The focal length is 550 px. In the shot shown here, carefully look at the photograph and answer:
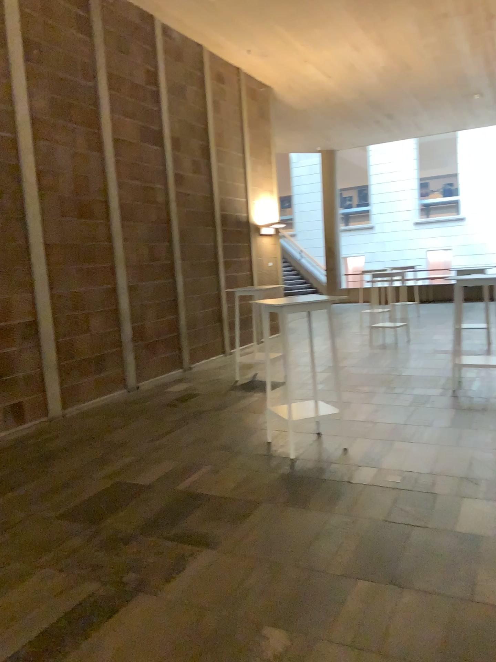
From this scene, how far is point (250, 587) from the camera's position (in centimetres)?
251

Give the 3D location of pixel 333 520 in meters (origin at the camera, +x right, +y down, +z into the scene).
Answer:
(0.48, 1.08, 3.11)

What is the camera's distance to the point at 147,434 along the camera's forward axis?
4.89m

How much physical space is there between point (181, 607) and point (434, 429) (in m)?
2.75

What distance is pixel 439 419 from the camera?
465 centimetres

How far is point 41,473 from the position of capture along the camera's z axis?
4.09m

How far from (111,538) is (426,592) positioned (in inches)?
66.2

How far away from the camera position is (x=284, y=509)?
10.7 ft

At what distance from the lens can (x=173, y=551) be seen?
288 cm

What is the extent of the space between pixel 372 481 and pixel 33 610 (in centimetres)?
212

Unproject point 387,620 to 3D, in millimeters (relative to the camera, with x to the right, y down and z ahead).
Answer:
(562, 1183, 2229)

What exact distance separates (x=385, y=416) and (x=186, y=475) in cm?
188

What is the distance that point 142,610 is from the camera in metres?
2.41

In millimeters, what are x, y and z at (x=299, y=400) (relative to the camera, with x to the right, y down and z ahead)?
(426, 604, 4621)

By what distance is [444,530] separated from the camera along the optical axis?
2.91 meters

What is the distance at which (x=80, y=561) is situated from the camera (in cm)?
283
